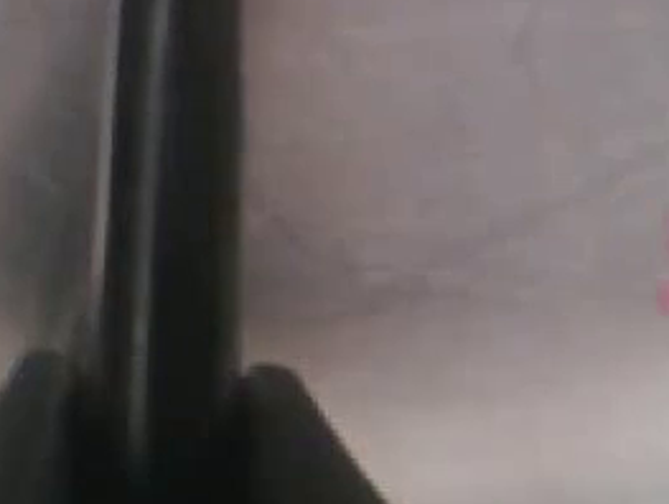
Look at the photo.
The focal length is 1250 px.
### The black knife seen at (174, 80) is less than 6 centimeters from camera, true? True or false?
False

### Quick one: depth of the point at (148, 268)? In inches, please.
Roughly 4.6 inches

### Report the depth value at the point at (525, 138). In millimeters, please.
Roughly 137 millimeters

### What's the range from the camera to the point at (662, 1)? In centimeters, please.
Roughly 13.7 centimeters

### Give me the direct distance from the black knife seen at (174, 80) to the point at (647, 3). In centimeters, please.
Roughly 5.2 centimeters

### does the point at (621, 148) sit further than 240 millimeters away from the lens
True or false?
False

